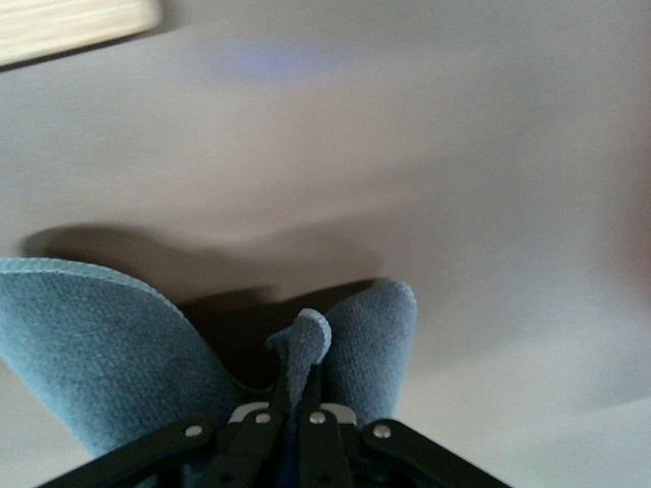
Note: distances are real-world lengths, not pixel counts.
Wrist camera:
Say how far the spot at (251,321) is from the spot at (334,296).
4.7 centimetres
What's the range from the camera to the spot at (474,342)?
24.9 centimetres
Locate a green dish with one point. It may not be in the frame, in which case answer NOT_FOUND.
NOT_FOUND
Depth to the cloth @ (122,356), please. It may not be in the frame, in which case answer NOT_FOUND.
13.7 centimetres
